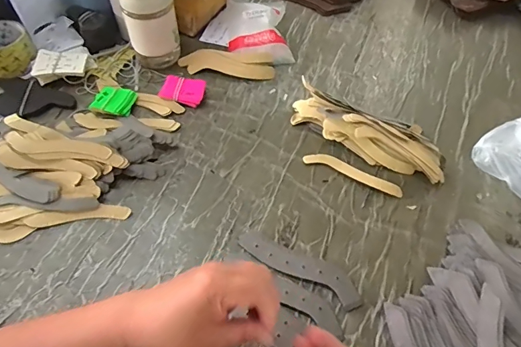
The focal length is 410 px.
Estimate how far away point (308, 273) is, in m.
0.517
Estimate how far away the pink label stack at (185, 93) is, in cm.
68.9
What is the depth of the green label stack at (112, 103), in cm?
66.8
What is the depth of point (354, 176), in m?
0.604
